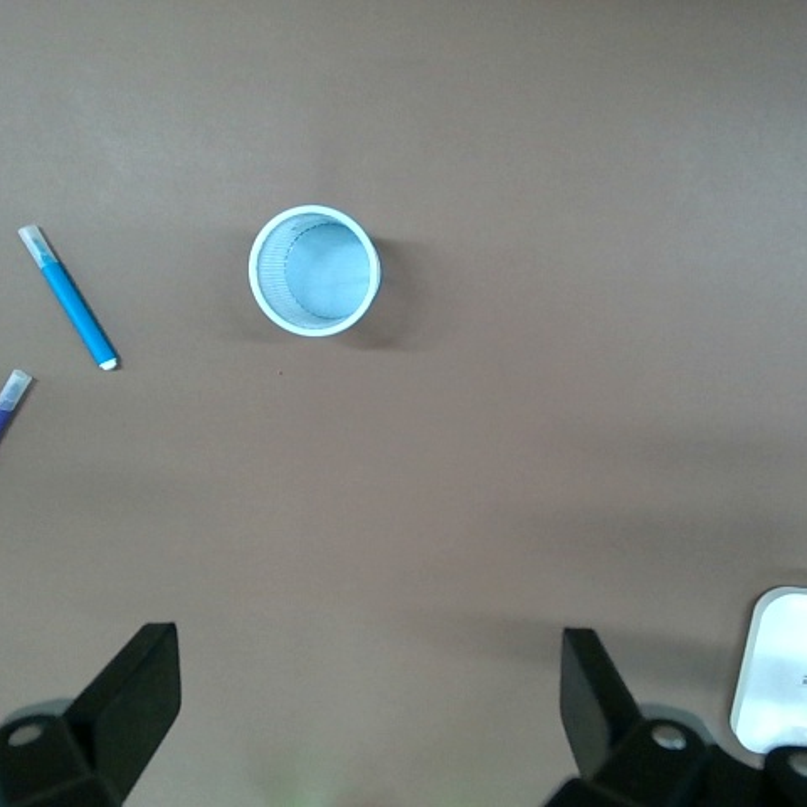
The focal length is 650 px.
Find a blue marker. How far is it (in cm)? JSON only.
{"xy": [31, 234], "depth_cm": 54.4}
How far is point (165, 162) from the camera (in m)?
0.534
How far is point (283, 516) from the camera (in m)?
0.594
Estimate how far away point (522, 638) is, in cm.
61.3
